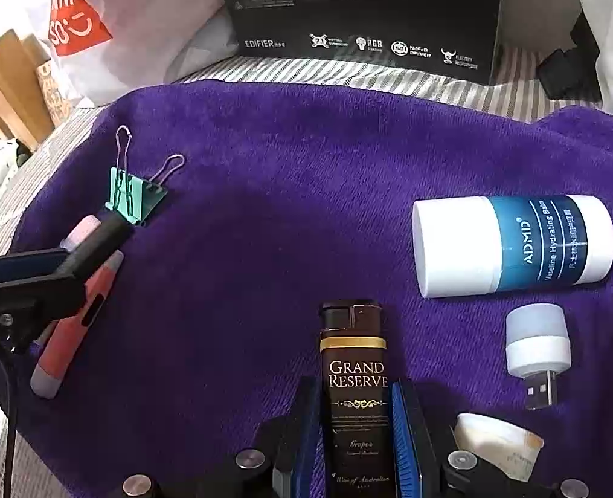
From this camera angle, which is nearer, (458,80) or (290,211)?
(290,211)

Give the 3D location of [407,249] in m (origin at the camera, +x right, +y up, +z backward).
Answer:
(0.042, 0.000, -0.152)

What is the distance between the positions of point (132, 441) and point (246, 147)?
0.534 feet

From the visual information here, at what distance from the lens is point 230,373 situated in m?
0.140

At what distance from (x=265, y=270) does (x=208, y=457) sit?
0.270 ft

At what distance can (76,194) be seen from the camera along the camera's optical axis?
21.1 centimetres

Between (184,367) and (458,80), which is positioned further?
(458,80)

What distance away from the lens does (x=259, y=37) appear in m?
0.276

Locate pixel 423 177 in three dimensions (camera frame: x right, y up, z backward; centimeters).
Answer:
(5.4, 3.4, -16.5)

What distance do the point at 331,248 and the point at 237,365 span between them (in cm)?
6.4

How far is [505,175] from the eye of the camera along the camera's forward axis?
146 millimetres

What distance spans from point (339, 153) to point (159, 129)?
130mm

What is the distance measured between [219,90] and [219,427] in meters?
0.180

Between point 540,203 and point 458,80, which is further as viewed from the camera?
point 458,80

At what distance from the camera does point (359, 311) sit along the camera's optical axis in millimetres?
128

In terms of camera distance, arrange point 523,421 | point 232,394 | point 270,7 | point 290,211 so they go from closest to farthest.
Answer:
1. point 523,421
2. point 232,394
3. point 290,211
4. point 270,7

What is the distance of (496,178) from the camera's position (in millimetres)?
149

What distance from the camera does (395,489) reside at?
0.305ft

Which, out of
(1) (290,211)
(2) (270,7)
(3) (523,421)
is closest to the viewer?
(3) (523,421)

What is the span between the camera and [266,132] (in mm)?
202

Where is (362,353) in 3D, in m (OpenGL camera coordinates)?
(0.018, -0.035, -0.120)

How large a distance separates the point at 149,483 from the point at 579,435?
135 mm

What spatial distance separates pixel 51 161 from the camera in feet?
1.009
